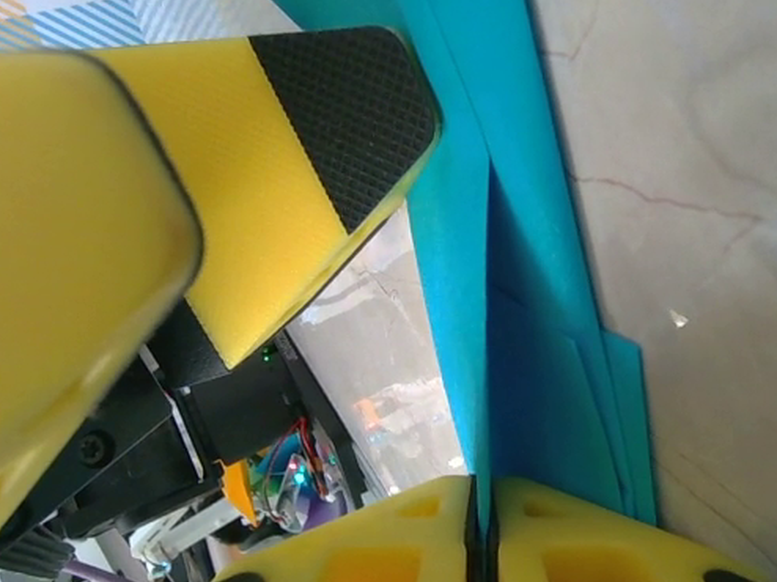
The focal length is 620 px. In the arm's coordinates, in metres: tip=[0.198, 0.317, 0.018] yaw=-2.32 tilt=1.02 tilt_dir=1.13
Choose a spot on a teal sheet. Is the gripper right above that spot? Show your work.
Teal sheet: at (545, 387)
Going straight down, the gripper lands at: (550, 464)
Offset right in the image ≈ 0.002 m
Offset up in the image ≈ 0.023 m
Image right, in the arm's axes = (cos(yaw), sin(yaw)) = (cos(-2.32), sin(-2.32)) = (-0.681, -0.732)
Image up, in the arm's axes = (-sin(yaw), cos(yaw)) = (0.732, -0.681)
Move = offset right * image right + offset up * image up = 0.002 * (-0.681, -0.732) + 0.023 * (0.732, -0.681) = (0.015, -0.017) m
Goal = tip + move = (0.198, 0.317) + (0.015, -0.017) = (0.213, 0.300) m
Length of the move = sqrt(0.015^2 + (-0.017)^2) = 0.023 m
Lined up (within 0.02 m)? 0.023 >= 0.02, so no
